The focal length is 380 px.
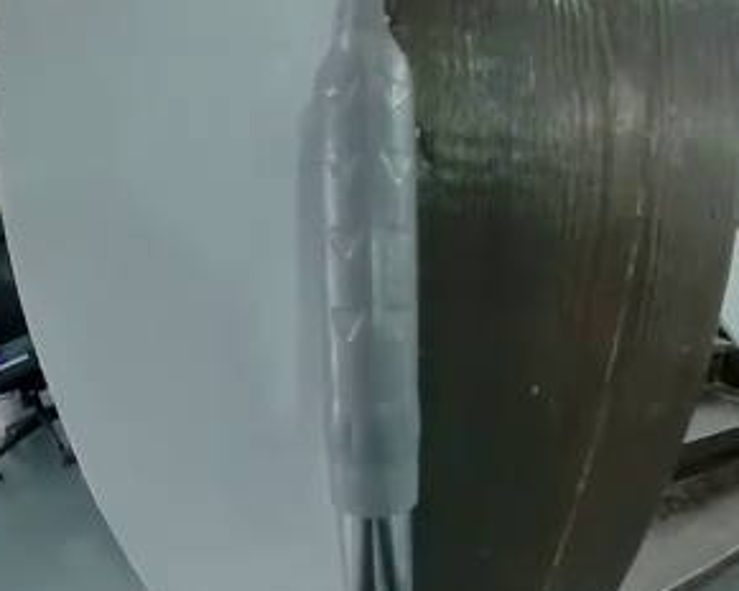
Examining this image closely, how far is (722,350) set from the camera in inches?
36.92

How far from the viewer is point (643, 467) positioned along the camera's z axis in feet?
0.439

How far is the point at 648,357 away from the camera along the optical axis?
12.4cm

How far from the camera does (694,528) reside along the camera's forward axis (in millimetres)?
550

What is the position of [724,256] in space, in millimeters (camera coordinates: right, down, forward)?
(134, -26, 121)

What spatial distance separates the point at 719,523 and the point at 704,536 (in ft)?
0.253

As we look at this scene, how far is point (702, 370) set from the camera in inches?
5.08

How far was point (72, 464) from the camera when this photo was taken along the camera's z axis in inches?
43.68

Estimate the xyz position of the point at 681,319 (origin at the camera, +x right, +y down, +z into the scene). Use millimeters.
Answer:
(117, 1, 123)

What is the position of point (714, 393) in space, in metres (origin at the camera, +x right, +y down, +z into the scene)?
(1.037, 0.211, 0.890)

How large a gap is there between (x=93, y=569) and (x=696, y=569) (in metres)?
1.397

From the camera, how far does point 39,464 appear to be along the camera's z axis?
111.4cm

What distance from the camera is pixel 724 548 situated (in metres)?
0.482

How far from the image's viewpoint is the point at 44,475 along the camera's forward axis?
1.056 meters
